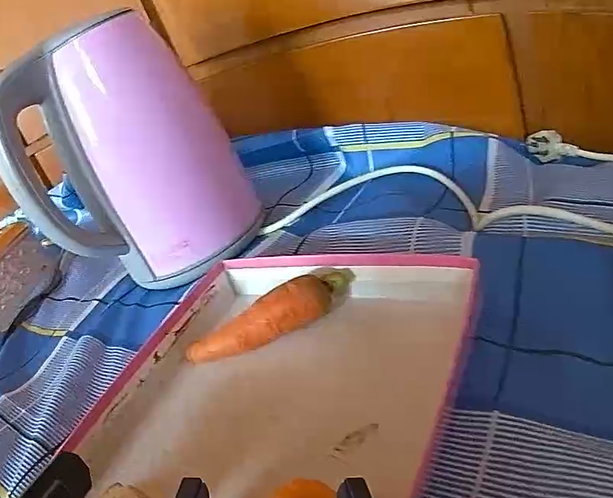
I want to know how far the point at [510, 311] is from the camera. Roughly is fine. Reply in plain English.
That's 26 cm.
Distance from the point at [372, 237] to the point at [510, 311]? Roughly is fine. Reply in plain English.
I'd say 12 cm.
How far off is the point at [372, 237] from whoever took this picture? Roughly is fine. Reply in plain English.
It's roughly 35 cm from the lens.
I'd like the distance from the camera to the point at [403, 249]. Roughly is fine. Reply in plain English.
Roughly 33 cm.
I want to know how far the point at [52, 169] is from the point at [550, 246]. Roughly is fine. Reply in plain English.
It's about 78 cm.
the point at [126, 328] further than 50 cm from cam
nope
Camera-to-point at [192, 48] range? Roughly is fine. Reply in plain English.
It's 53 cm away.
